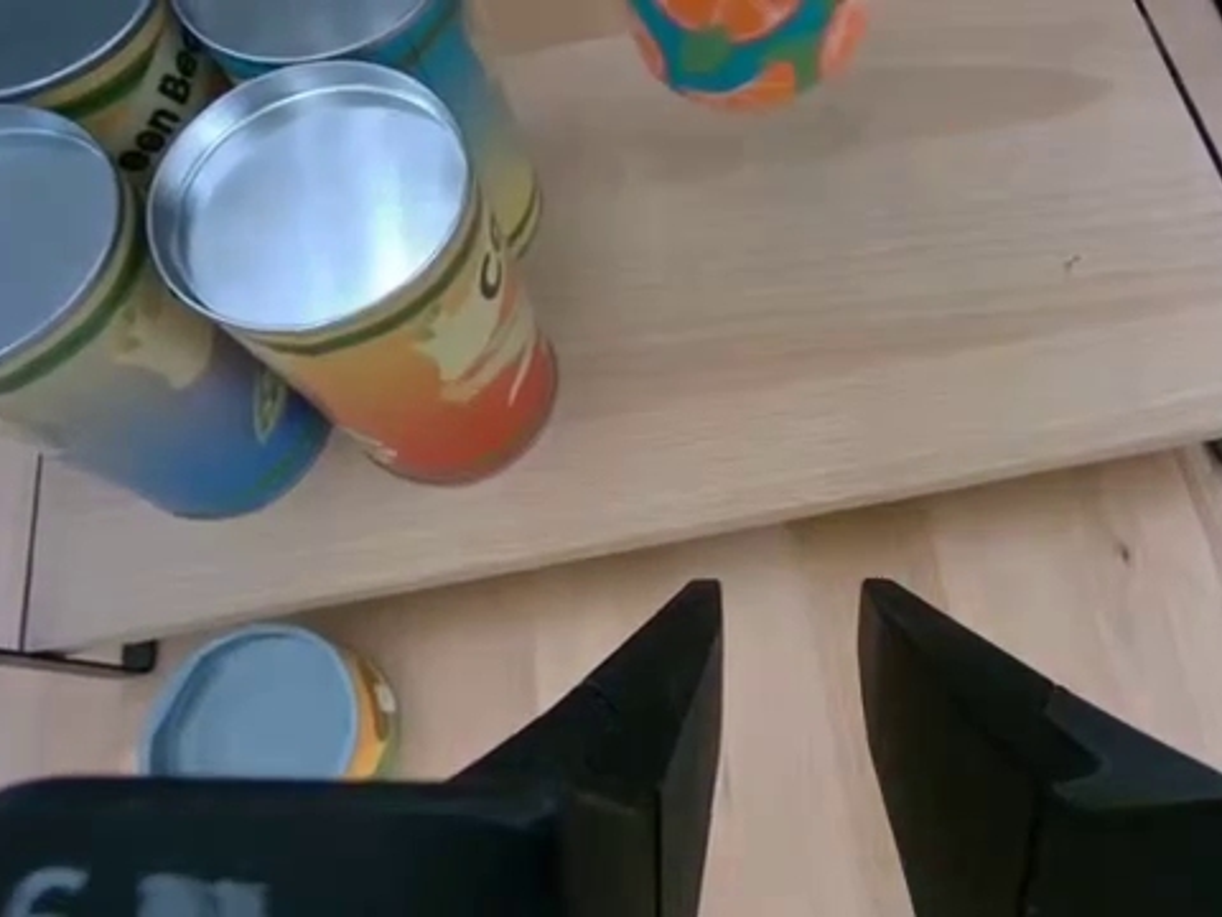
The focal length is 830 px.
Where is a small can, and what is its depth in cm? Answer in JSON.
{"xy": [327, 238], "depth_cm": 17.0}
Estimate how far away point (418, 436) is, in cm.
21.6
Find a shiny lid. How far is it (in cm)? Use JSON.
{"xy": [3, 182], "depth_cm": 17.5}
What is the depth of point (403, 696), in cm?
27.6
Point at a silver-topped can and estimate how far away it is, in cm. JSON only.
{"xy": [400, 36], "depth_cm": 19.0}
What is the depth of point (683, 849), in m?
0.071
